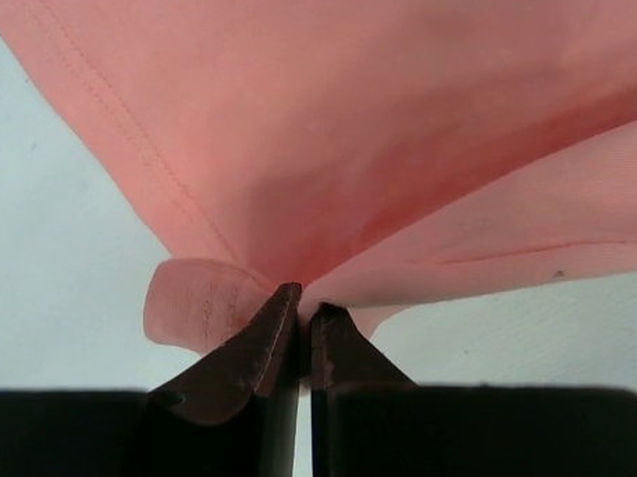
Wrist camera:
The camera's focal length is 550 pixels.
Query: the depth at the spot at (x=14, y=188) (metres)?
Result: 0.229 m.
Query: The spot at (x=347, y=74) — depth (metres)?
Result: 0.178 m.
Query: Estimate the true distance between the spot at (x=472, y=135) and the spot at (x=347, y=74). Answer in metres.
Result: 0.046 m.
Query: Find the real distance, not the image one, between the spot at (x=579, y=319) and the spot at (x=203, y=280). Answer in metres.
Result: 0.148 m.
